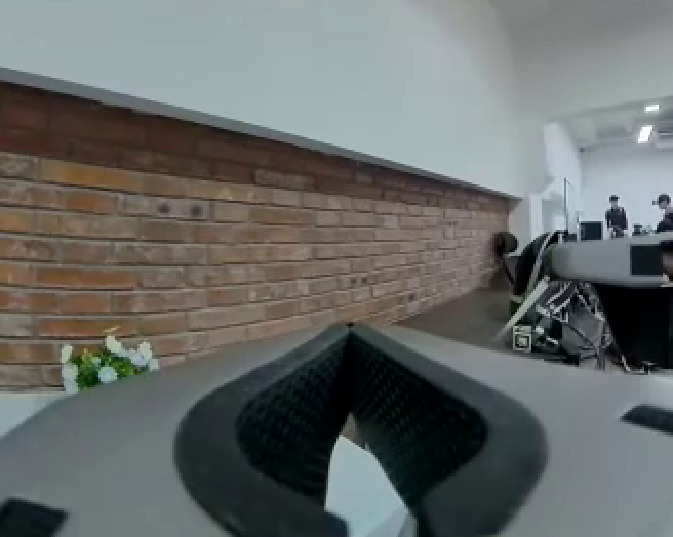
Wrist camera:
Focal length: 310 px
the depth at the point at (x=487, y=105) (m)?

I'd estimate 1.655m.

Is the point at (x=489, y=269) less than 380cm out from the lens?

yes

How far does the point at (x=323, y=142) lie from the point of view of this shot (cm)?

Estimated at 83.9cm.

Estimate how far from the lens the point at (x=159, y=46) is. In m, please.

About 0.496m from the camera.

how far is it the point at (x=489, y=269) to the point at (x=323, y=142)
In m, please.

They're about 1.733m apart.

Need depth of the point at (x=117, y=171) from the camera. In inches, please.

It's about 24.3in away.

